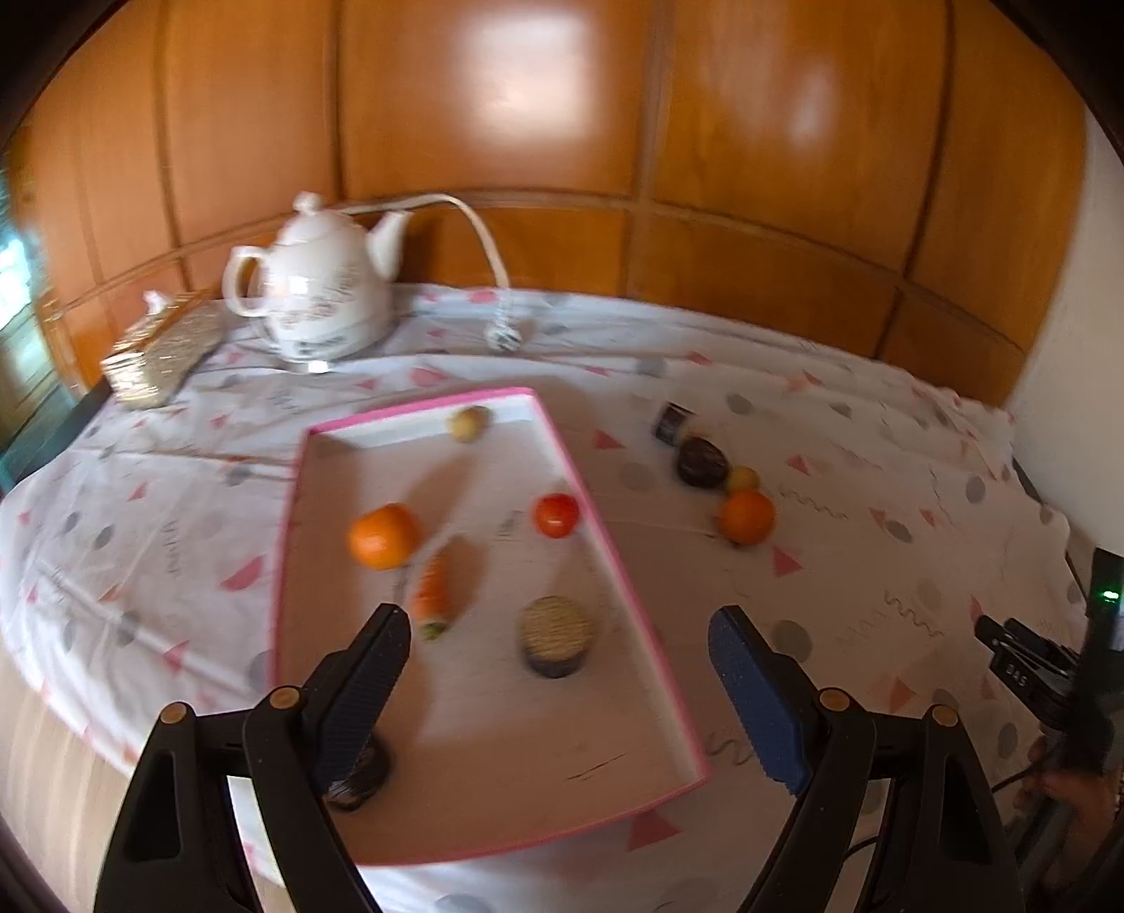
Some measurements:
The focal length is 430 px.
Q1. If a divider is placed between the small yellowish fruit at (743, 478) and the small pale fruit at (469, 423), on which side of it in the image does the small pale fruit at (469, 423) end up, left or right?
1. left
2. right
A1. 1

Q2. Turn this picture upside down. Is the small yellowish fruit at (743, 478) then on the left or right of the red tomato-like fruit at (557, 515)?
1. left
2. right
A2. 1

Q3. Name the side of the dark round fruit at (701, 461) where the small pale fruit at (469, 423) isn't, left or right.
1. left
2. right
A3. 2

